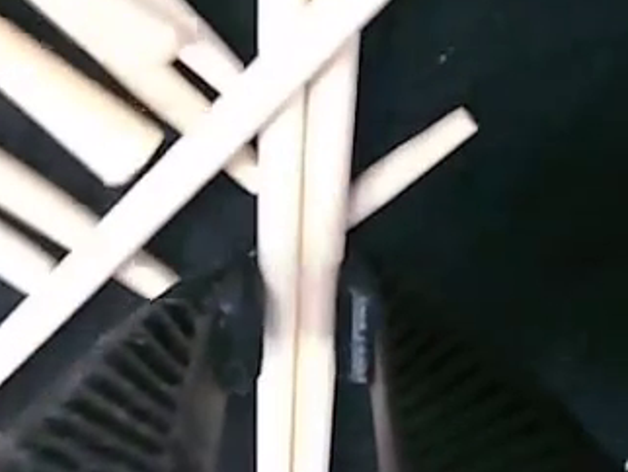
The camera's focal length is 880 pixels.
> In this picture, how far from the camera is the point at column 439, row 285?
~12.9 cm.
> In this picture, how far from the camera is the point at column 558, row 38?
~10.4 cm.
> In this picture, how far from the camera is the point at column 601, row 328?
~12.8 cm.
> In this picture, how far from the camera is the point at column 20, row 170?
~12.0 cm.
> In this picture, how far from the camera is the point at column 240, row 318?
~11.7 cm.
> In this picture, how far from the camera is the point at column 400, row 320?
~11.4 cm.
